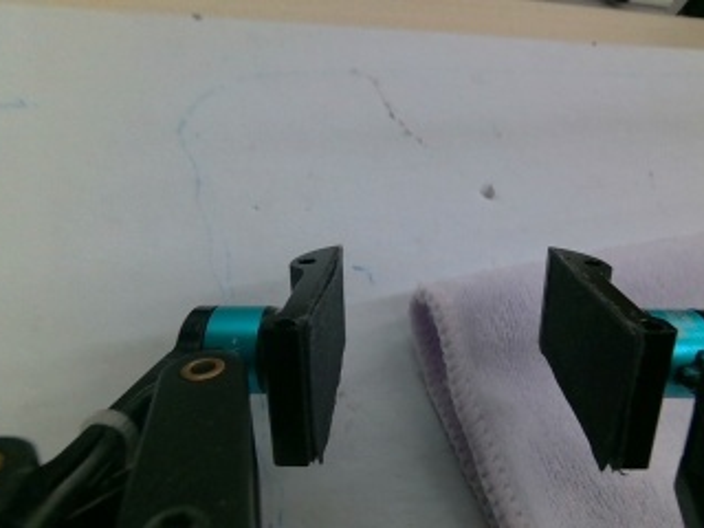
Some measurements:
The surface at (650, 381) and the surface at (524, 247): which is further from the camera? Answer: the surface at (524, 247)
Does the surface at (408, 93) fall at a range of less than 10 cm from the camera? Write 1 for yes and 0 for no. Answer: 0
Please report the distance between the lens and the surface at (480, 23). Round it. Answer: approximately 23 cm
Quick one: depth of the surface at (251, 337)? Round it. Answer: approximately 8 cm
